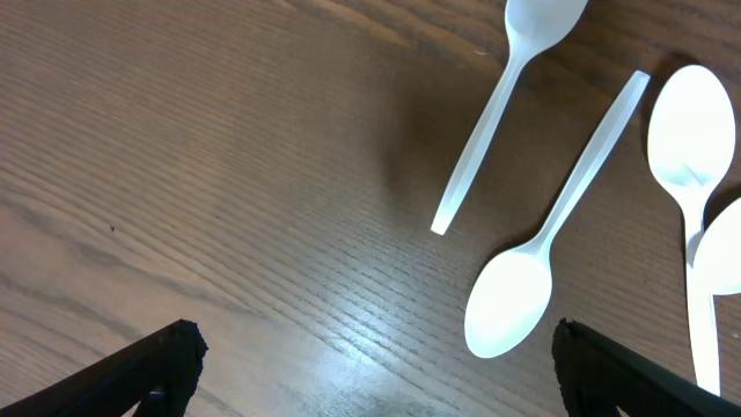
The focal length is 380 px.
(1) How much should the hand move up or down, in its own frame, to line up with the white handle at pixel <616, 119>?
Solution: up: 29mm
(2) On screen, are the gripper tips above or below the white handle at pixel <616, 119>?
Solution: below
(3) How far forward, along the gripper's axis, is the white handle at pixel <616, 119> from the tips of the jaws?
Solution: ~124mm
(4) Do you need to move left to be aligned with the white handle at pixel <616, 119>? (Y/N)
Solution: N
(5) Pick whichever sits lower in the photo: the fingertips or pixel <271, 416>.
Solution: pixel <271, 416>
